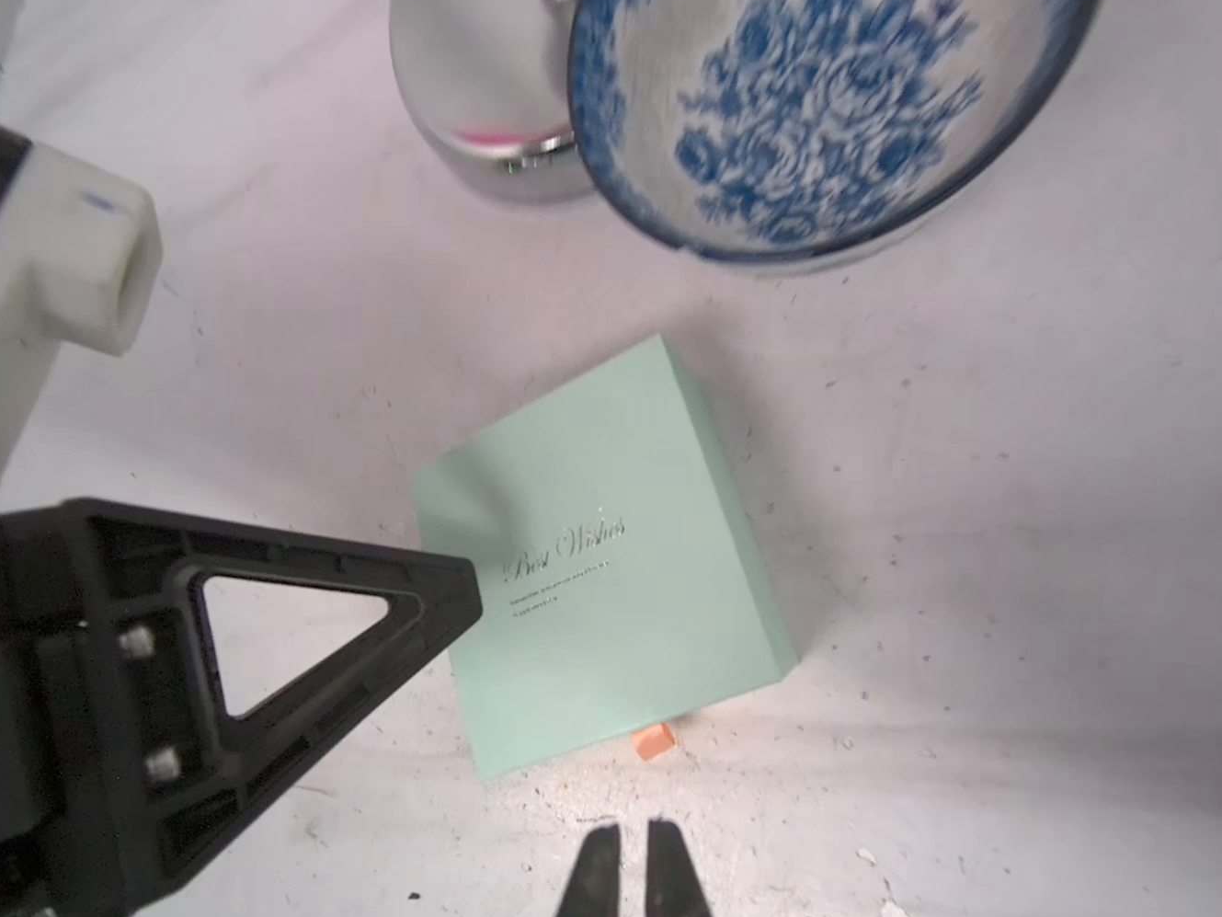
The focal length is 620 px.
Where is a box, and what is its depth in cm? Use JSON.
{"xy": [586, 501], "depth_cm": 17.5}
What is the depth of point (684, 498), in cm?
16.4
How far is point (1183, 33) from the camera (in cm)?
16.7
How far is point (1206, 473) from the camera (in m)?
0.158
